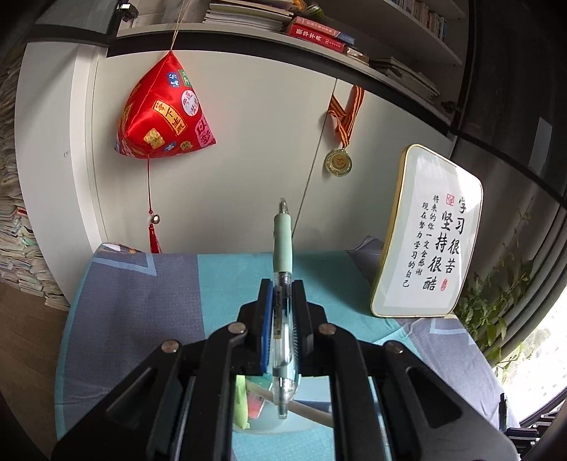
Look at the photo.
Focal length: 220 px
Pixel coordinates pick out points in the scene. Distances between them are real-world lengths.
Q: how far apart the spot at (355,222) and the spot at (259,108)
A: 0.428 metres
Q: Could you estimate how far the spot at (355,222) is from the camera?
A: 0.640 metres
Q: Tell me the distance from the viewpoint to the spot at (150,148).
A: 0.265 metres
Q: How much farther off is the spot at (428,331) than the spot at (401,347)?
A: 0.190 metres
